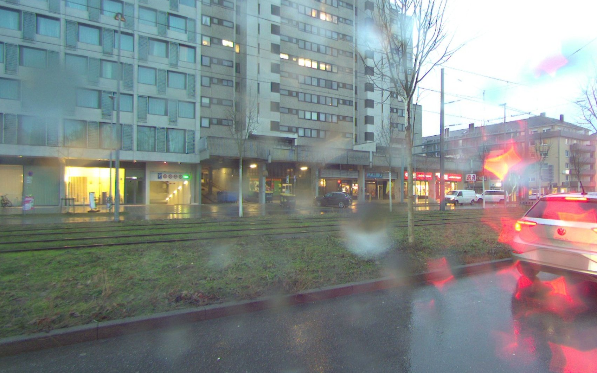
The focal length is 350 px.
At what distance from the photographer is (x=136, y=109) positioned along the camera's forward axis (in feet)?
112

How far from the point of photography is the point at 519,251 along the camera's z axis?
5.30m

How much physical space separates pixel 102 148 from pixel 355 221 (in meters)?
28.1

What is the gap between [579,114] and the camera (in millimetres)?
12337

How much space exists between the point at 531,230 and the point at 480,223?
848 centimetres

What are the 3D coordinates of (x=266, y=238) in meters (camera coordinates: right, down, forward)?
(-0.77, 1.23, 8.46)

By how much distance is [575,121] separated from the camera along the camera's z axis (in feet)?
41.2

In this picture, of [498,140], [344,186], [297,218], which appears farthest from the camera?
[344,186]

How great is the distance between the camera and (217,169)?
56.6 metres

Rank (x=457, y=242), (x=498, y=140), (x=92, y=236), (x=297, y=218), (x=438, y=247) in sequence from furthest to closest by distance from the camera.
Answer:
(x=498, y=140), (x=297, y=218), (x=92, y=236), (x=457, y=242), (x=438, y=247)

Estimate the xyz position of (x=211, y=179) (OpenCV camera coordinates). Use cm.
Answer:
(-1214, -91, 4865)

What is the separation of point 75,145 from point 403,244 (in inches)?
1301

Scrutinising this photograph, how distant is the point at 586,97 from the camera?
1239 cm

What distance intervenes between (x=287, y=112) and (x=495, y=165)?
124ft

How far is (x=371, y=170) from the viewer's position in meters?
48.5

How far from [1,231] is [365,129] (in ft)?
178

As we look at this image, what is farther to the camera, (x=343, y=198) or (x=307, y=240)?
(x=343, y=198)

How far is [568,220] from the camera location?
486 cm

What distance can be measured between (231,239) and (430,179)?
51270 mm

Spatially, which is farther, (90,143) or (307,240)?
(90,143)

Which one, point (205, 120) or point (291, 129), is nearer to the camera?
point (205, 120)

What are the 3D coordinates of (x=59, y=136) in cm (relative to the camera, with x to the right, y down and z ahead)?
(-2073, -414, 3088)

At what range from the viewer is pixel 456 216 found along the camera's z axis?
15.6 m
